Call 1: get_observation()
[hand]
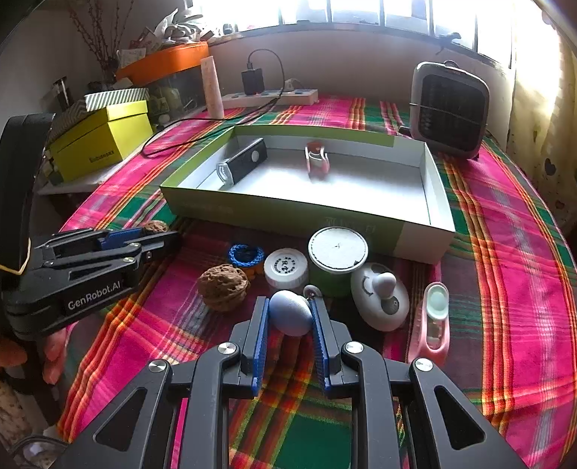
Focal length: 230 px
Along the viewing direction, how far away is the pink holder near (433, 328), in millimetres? 97 mm
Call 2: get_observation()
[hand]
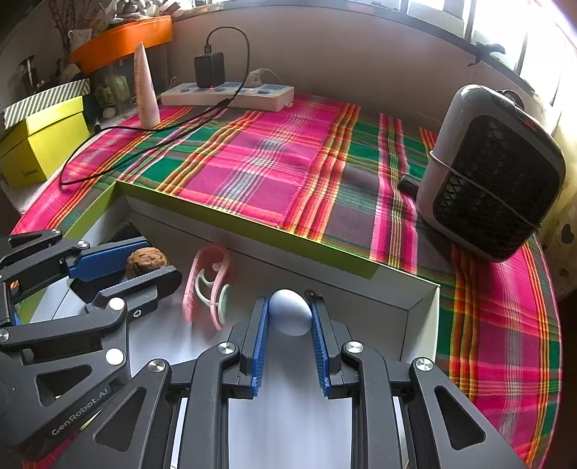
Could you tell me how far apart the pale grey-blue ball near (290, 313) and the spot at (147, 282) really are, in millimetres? 74 mm
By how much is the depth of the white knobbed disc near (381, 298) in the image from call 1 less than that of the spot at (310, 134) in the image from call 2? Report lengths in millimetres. 154 mm
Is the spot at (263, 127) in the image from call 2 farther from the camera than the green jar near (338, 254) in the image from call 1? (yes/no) Yes
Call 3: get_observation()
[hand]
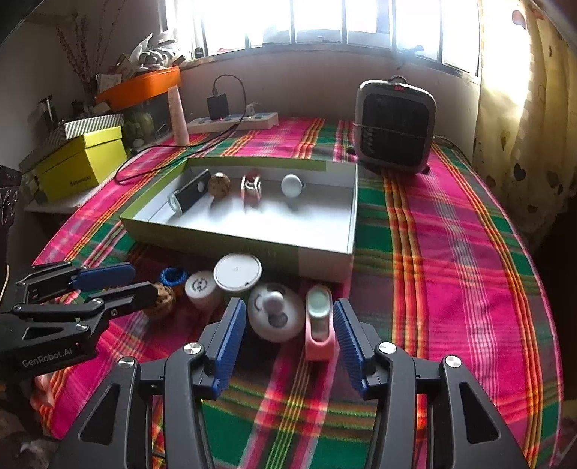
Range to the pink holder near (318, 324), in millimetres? 133 mm
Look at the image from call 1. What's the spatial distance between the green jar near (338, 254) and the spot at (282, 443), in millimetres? 109 mm
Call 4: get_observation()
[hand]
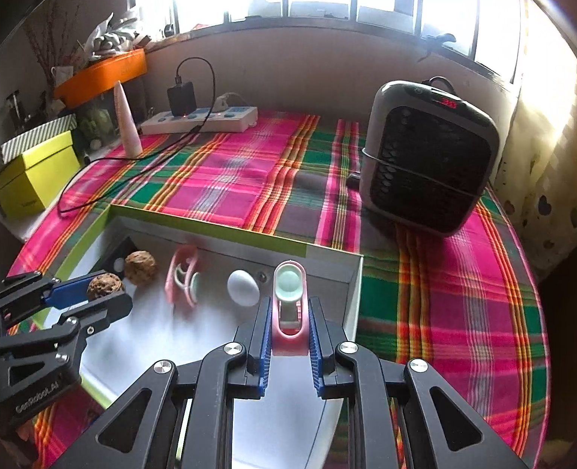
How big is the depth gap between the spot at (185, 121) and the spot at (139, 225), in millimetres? 172 mm
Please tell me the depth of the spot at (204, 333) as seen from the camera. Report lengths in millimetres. 141 mm
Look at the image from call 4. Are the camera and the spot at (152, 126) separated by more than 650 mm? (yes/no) No
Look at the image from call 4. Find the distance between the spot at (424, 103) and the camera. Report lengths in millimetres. 130 mm
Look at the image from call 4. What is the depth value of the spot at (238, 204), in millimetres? 230 mm
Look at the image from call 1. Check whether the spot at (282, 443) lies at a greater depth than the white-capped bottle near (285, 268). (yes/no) No
